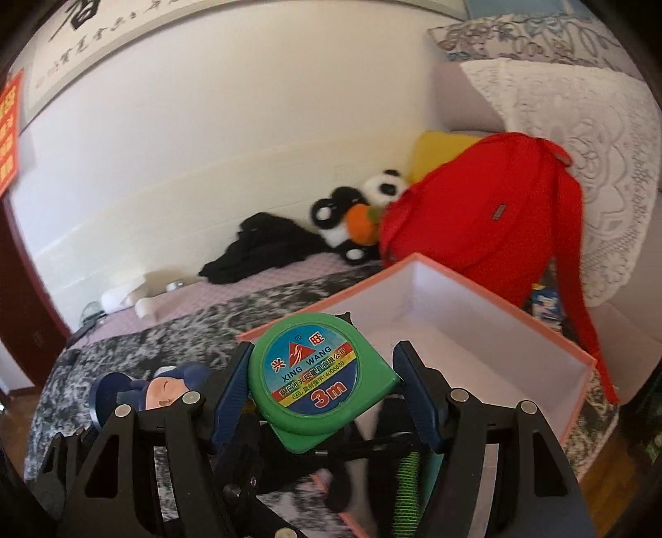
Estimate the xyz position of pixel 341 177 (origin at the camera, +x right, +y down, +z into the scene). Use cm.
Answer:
(4.9, -30.3, 70.0)

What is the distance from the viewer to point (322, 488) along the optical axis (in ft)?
0.75

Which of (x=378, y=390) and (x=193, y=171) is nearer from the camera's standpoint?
(x=378, y=390)

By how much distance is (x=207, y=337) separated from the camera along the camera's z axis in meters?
0.47

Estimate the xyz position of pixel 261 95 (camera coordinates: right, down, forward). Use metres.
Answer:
(-0.168, -0.490, 0.526)

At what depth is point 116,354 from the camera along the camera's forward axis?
0.45m

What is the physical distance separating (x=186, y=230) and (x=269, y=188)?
27.4 centimetres

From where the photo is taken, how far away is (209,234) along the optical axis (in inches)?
26.89

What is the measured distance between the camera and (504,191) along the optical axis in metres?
0.35

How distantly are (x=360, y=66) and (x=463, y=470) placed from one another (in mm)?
821

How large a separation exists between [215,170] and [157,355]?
19.22 inches

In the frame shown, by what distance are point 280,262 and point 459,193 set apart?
456 millimetres

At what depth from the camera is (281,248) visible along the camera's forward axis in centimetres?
65.5

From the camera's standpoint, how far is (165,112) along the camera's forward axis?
472mm

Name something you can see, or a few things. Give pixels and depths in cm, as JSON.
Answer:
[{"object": "red backpack", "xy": [488, 215], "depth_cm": 36.6}, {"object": "green tape measure", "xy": [318, 380], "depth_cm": 9.6}, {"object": "pink open box", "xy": [538, 331], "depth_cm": 23.5}]

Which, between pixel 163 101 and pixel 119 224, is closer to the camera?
pixel 163 101

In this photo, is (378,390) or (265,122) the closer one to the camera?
(378,390)

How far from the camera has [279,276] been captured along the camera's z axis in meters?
0.62
